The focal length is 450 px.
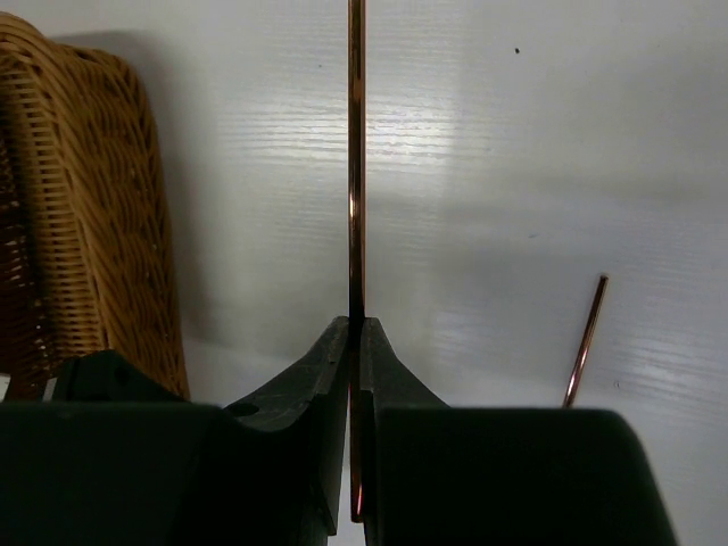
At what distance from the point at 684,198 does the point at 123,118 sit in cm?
27.8

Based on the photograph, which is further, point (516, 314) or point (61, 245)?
point (61, 245)

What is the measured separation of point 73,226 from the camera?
0.294 meters

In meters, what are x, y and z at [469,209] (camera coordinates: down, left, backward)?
(-0.029, -0.046, -0.218)

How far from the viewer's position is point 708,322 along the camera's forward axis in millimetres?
201

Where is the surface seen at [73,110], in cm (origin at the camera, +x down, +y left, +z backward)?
(-7.2, 13.7, -20.1)

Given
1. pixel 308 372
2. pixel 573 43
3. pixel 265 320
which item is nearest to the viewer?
pixel 308 372

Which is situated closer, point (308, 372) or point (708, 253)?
point (308, 372)

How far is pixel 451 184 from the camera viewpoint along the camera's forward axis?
0.218m

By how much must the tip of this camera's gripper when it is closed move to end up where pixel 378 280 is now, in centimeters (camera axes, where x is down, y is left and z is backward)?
(-1.3, -0.8, -9.5)

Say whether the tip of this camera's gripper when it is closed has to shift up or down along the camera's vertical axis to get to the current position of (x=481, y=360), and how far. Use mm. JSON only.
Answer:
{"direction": "down", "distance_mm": 29}

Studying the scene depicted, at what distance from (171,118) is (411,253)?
158 millimetres

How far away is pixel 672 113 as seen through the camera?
0.182m

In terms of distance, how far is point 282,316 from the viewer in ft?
0.884

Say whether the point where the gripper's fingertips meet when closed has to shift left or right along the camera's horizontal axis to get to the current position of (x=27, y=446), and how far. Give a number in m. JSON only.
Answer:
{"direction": "left", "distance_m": 0.019}

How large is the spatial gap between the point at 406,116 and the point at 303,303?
0.119m

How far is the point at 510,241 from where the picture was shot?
21.7cm

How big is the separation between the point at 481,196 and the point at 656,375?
0.400ft

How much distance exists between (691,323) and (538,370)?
7.2 centimetres

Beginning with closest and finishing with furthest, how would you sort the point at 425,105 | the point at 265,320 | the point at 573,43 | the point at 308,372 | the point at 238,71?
the point at 308,372, the point at 573,43, the point at 425,105, the point at 238,71, the point at 265,320

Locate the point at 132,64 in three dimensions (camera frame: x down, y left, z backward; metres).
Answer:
(-0.117, 0.137, -0.251)

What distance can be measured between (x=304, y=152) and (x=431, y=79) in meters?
0.075

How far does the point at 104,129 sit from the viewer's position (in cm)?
22.7

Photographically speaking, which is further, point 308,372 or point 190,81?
point 190,81

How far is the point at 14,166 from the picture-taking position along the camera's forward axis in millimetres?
292

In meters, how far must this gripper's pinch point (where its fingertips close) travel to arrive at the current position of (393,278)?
0.094

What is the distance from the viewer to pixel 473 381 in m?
0.244
